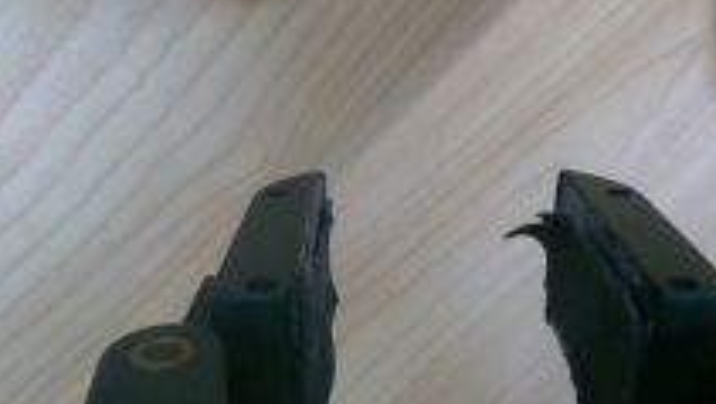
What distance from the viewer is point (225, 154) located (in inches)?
7.80

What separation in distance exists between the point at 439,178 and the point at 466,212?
0.038 ft

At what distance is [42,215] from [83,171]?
0.016m

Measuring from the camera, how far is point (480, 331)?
19.6 cm

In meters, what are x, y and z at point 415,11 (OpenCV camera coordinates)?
(0.016, -0.050, 0.198)

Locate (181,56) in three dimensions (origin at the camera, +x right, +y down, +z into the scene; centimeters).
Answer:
(-4.6, -3.8, 19.9)

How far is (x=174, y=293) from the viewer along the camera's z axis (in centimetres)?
19.8

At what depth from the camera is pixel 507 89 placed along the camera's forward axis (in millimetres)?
197

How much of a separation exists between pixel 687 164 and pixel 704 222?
1.6cm

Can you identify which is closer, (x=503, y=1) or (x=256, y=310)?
(x=256, y=310)

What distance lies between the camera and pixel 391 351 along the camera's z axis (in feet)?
0.645

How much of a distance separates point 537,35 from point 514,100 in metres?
0.018

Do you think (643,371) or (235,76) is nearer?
(643,371)

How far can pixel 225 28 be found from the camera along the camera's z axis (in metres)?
0.199

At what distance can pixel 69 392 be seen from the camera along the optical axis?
198 millimetres

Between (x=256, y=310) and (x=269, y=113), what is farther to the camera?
(x=269, y=113)

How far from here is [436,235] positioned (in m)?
0.197

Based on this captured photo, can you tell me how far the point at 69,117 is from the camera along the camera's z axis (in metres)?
0.199

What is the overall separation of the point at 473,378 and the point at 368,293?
3.7 centimetres

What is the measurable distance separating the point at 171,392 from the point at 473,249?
0.136 m

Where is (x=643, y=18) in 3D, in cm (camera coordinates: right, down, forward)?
(7.7, -4.9, 19.7)
